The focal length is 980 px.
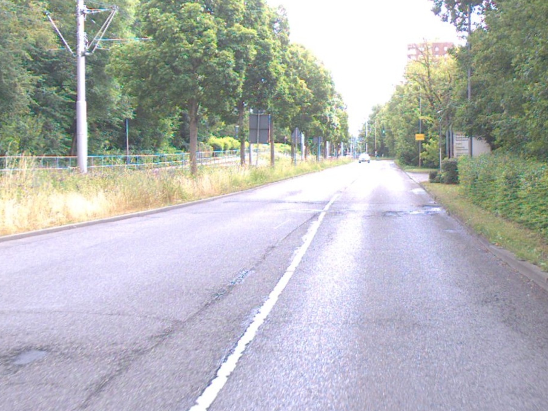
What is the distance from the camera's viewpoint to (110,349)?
312 inches

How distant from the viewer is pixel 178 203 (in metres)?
29.3

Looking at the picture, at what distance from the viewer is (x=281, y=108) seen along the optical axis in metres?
62.6

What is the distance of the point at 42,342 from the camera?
832 centimetres

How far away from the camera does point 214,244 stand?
1673 cm

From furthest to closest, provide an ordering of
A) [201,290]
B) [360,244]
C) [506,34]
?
[506,34] → [360,244] → [201,290]

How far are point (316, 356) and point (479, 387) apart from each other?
58.9 inches

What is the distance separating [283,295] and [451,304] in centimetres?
184

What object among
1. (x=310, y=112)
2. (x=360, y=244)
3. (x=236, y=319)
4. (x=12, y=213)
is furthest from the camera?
(x=310, y=112)

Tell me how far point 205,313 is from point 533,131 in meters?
10.8

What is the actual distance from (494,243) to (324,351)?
8937 mm

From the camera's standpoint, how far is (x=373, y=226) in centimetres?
2106

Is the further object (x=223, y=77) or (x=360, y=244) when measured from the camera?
(x=223, y=77)

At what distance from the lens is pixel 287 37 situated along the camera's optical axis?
62561 mm

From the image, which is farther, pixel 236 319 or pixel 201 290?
pixel 201 290

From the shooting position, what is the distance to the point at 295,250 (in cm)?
1594

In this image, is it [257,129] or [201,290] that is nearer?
[201,290]

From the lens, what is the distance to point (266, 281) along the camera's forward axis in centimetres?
1207

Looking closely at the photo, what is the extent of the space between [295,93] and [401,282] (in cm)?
5162

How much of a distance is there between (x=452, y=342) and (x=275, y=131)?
184 ft

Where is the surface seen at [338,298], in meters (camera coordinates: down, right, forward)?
(0.96, 0.69, 10.64)

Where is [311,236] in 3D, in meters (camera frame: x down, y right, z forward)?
(0.57, 0.71, 18.52)

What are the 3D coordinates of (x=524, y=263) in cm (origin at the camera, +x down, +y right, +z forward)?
(75, 339, 1308)
